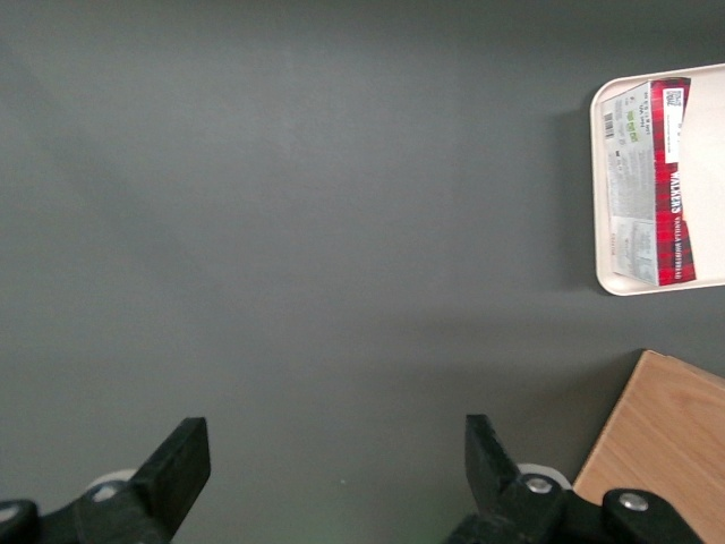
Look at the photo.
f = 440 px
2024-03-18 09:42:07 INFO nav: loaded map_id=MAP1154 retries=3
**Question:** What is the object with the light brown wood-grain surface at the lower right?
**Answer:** A wooden board or block

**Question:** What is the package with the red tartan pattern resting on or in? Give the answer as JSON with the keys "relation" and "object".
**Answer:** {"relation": "in", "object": "pale tray"}

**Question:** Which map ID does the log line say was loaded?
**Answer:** The log line says the map loaded was MAP1154.

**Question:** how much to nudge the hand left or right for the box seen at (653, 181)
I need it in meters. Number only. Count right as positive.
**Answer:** 0.312

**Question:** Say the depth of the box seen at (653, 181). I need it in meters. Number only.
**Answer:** 0.452

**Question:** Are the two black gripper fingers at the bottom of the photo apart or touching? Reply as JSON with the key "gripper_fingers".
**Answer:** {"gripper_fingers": "apart"}

